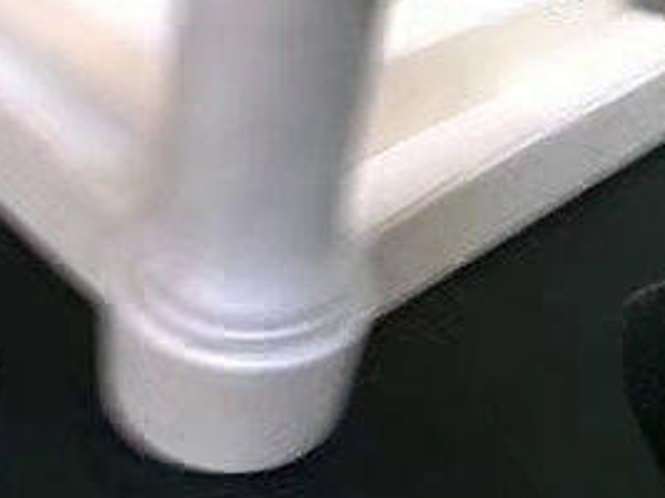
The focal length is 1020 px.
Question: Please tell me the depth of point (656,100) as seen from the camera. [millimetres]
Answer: about 320 millimetres

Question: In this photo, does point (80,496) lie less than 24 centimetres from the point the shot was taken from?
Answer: yes

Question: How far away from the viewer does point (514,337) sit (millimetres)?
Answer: about 246 millimetres

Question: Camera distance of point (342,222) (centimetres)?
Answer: about 18.8 centimetres

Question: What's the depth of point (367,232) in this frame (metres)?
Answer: about 0.223 metres

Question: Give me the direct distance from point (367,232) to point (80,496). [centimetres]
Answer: about 8.3 centimetres

